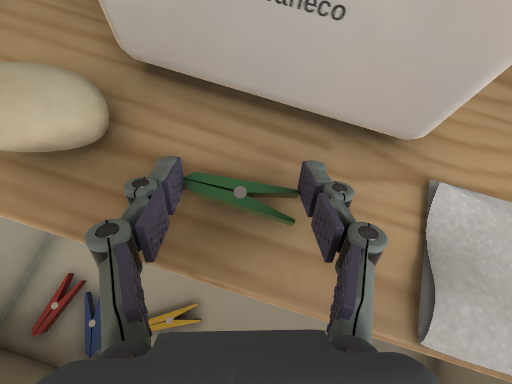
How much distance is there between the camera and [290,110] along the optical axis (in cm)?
20.5

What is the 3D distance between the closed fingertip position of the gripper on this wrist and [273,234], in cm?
5.0

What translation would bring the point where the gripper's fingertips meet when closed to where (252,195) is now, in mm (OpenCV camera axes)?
(6, 6, 13)

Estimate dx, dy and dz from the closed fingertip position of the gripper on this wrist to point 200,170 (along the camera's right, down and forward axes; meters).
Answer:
(-0.034, -0.013, 0.042)

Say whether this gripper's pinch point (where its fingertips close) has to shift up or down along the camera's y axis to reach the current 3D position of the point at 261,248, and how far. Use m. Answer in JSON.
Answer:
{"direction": "down", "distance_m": 0.043}

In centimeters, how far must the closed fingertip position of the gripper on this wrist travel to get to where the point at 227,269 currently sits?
6.0

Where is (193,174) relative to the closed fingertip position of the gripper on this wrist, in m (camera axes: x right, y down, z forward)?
(-0.030, -0.007, 0.008)

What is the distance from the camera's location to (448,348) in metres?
0.147

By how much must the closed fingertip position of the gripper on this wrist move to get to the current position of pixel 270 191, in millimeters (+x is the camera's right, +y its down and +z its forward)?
(17, 3, 8)

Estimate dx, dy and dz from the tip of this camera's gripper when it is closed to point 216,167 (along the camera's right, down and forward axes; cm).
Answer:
(-2.2, -1.5, 4.4)

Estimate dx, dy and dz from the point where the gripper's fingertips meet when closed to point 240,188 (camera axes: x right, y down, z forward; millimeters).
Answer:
(-2, 1, 7)

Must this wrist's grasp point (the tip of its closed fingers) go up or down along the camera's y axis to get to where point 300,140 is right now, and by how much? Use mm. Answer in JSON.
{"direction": "up", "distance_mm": 38}

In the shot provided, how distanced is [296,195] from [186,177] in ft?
0.227

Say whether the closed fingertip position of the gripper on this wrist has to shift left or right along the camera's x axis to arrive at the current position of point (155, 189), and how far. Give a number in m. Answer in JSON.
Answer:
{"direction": "left", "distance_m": 0.040}

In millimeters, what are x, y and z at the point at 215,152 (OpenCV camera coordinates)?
(-31, -31, 188)

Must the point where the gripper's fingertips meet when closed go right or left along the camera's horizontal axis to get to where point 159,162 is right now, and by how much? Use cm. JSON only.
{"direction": "left", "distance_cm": 4.5}

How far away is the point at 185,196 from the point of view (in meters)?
0.175

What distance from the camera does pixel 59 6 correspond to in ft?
0.733
